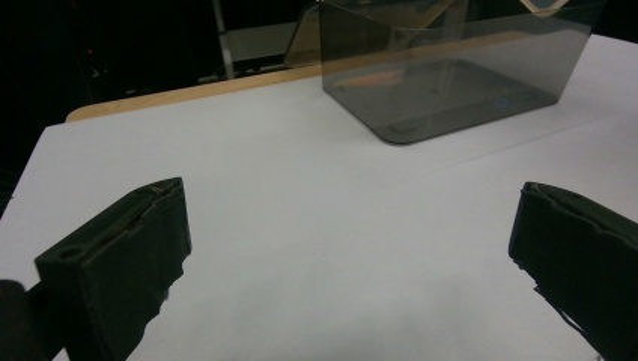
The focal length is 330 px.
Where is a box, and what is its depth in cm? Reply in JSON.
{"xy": [441, 65], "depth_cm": 26.0}
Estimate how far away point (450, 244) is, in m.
0.206
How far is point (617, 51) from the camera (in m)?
0.481
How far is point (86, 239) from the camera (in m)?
0.057
